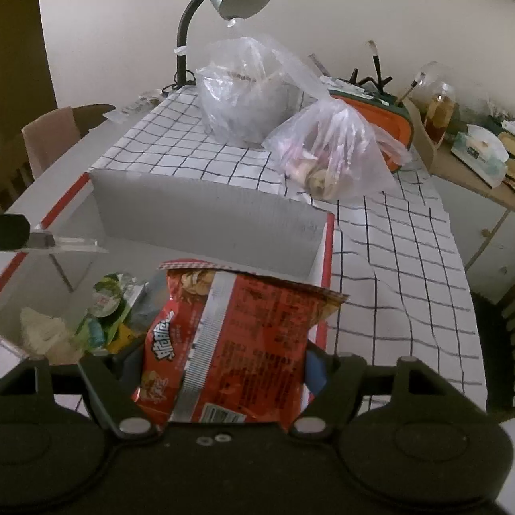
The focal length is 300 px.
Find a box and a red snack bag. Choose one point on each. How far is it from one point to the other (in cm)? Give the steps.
Box: at (149, 220), depth ≈ 34.6 cm
Red snack bag: at (224, 347), depth ≈ 11.9 cm
Offset across the image ≈ 13.0 cm
Depth offset = 34.6 − 11.9 = 22.7 cm
Straight-line distance = √(offset across the image² + depth offset²) = √(13.0² + 22.7²) = 26.2 cm
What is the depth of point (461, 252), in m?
0.65
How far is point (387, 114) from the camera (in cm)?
39.6
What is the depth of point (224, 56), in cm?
47.3
